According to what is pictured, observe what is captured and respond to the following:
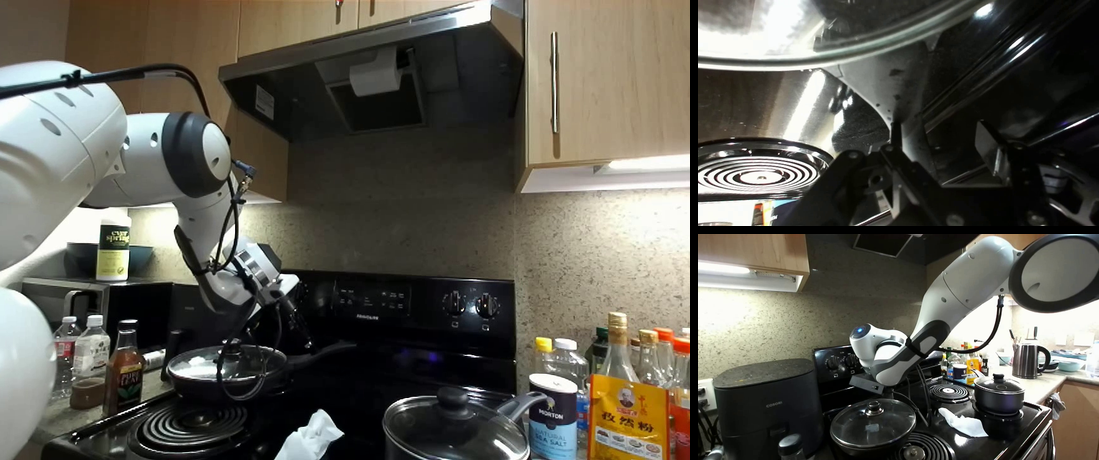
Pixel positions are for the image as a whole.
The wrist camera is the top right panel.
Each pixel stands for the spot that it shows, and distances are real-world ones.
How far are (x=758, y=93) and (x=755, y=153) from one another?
130 mm

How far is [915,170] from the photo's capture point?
98mm

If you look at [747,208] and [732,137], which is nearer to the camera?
[732,137]

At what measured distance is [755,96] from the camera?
9.30 inches

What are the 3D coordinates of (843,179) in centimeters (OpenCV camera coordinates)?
(-2.4, 2.8, 9.8)

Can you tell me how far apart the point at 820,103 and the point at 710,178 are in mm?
249

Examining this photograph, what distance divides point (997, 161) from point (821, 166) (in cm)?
34.9

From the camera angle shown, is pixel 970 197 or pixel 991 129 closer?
pixel 970 197

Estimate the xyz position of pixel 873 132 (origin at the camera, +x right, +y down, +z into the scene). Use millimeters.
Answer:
(-41, 28, 351)

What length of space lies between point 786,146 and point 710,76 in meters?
0.150

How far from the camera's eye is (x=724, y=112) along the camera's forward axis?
248mm

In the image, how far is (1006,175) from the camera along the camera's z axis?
0.416ft

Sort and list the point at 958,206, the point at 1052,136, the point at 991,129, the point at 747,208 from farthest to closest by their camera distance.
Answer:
the point at 747,208 → the point at 1052,136 → the point at 991,129 → the point at 958,206

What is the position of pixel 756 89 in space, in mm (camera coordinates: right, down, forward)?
(-143, -23, 228)

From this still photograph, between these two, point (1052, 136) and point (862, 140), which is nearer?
point (1052, 136)

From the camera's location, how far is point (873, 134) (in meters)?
0.355

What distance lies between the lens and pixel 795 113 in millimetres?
275

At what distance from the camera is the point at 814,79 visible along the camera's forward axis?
0.230m

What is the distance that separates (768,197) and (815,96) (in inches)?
14.30

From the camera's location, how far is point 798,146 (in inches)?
13.44

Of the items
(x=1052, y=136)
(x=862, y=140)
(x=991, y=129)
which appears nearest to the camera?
(x=991, y=129)

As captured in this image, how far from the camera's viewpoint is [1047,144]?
21.4 cm

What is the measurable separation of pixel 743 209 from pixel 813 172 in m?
0.505
